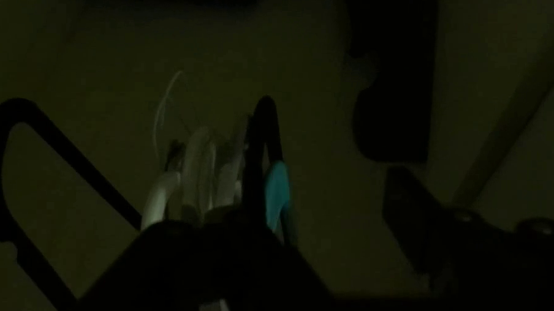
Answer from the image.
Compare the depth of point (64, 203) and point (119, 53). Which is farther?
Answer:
point (119, 53)
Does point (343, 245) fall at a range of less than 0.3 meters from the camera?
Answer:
no
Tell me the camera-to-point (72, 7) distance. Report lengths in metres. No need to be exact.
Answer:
around 1.05 meters
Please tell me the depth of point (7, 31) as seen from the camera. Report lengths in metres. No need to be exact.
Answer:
around 0.87 meters
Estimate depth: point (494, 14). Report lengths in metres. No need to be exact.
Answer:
around 0.41 meters
